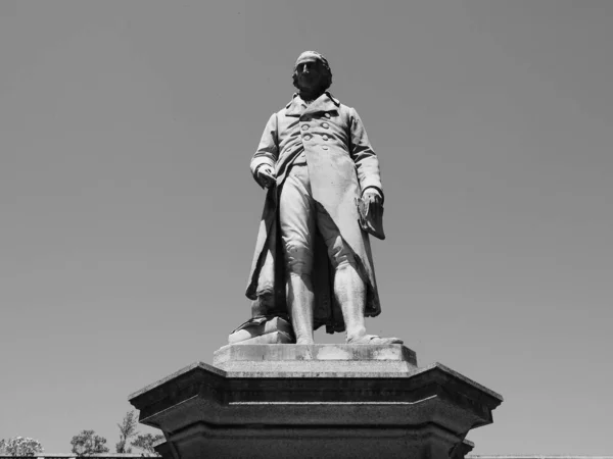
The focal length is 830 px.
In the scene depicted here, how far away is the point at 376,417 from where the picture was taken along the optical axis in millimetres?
7523

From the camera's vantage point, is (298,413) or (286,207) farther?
(286,207)

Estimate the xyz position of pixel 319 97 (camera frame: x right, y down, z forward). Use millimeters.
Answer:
(158, -1641, 10344)

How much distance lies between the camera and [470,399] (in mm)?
7789

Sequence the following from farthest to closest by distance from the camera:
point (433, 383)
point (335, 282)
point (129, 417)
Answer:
point (129, 417) → point (335, 282) → point (433, 383)

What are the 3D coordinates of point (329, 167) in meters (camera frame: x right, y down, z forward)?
(0.26, -0.71, 9.54)

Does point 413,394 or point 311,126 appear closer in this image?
point 413,394

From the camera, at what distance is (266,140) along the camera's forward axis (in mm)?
10094

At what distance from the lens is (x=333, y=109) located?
1018 cm

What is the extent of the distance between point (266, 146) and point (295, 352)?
2.92 m

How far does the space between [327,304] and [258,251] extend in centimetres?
96

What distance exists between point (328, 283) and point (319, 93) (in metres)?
2.60

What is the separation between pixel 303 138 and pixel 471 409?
3.79m

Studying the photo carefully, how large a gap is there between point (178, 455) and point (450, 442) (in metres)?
2.57

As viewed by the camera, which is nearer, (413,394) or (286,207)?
(413,394)

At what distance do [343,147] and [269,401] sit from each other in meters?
3.62

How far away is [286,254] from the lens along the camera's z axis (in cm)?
912

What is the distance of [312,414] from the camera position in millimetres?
7492

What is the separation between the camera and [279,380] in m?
7.50

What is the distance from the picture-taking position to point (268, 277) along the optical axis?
9047mm

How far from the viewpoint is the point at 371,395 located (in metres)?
7.48

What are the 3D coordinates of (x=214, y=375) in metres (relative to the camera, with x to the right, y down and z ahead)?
(-0.82, 1.30, 7.38)

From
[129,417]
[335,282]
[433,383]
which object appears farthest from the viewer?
[129,417]
